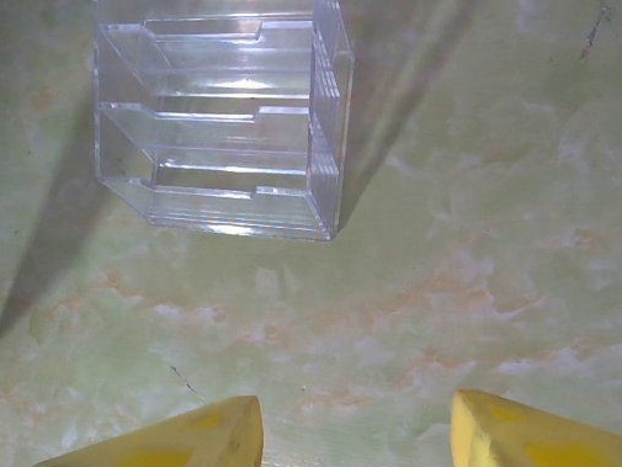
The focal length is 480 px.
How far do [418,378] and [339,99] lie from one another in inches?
5.45

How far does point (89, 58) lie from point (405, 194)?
202mm

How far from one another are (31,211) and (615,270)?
12.36 inches

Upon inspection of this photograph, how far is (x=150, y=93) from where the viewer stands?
25.8 centimetres

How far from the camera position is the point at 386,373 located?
228 mm

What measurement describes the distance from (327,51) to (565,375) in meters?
0.177

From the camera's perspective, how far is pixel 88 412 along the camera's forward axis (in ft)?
0.901

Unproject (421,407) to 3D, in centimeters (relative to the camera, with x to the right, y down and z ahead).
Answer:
(5.2, 8.2, 22.3)

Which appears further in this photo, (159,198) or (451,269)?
(159,198)

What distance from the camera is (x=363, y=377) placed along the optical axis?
23.1cm

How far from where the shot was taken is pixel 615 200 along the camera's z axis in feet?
0.666

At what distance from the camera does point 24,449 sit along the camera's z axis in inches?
11.24

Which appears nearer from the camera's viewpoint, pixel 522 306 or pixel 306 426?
pixel 522 306

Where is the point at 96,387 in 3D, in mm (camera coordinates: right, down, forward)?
(-118, 85, 274)

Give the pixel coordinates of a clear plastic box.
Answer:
(214,80)

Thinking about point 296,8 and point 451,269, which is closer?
point 451,269

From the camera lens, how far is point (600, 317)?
20.2cm

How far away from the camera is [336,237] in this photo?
239 millimetres
